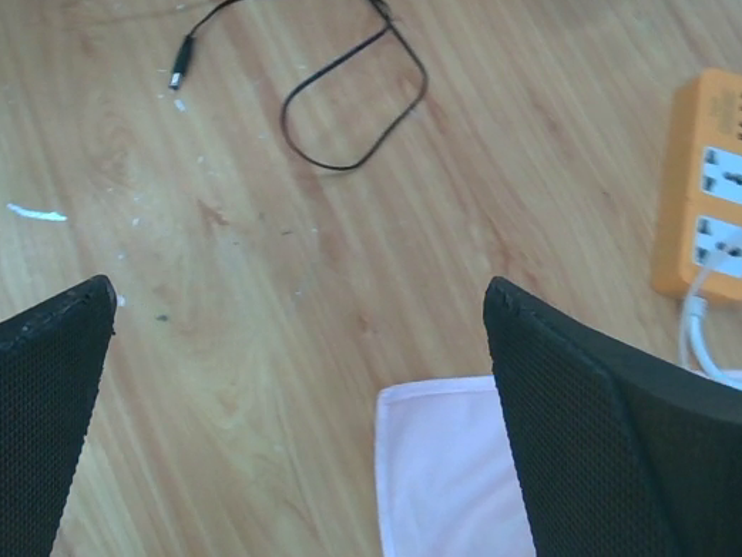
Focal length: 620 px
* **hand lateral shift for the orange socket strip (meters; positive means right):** 0.255
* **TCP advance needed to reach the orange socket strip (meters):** 0.179
